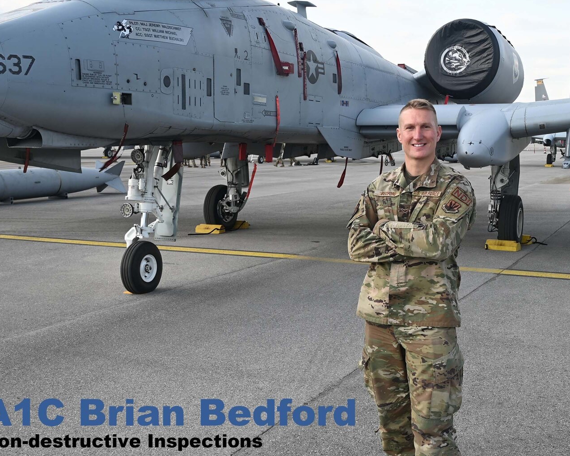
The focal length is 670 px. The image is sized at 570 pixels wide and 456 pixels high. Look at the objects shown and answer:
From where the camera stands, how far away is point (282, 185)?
25940 mm

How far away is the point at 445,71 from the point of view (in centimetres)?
1287

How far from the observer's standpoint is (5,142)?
752 centimetres

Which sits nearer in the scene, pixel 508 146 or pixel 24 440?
pixel 24 440

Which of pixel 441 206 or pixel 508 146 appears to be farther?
pixel 508 146

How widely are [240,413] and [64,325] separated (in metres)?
2.81

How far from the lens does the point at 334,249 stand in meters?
10.8

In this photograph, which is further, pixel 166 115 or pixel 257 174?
pixel 257 174

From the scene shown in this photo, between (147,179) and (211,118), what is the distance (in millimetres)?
1081

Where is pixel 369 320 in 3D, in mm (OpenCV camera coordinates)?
(375, 412, 2994)

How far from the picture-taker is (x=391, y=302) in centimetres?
292

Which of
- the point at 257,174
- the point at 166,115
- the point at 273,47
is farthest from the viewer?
the point at 257,174

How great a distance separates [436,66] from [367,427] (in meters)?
10.1

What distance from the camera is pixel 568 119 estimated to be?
9929mm

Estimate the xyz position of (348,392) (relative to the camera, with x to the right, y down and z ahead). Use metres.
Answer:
(0.44, 1.14, 4.62)

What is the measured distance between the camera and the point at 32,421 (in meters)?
4.12

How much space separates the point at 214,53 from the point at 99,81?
1.72m

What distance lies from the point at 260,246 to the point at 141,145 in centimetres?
338

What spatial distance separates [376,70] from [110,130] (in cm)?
613

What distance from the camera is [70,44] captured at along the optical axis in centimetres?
680

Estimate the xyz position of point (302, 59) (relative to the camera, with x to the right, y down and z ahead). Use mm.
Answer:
(251, -2443, 9916)

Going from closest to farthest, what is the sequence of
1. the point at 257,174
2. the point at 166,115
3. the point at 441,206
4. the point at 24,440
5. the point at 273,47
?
the point at 441,206 → the point at 24,440 → the point at 166,115 → the point at 273,47 → the point at 257,174

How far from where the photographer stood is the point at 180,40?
7781mm
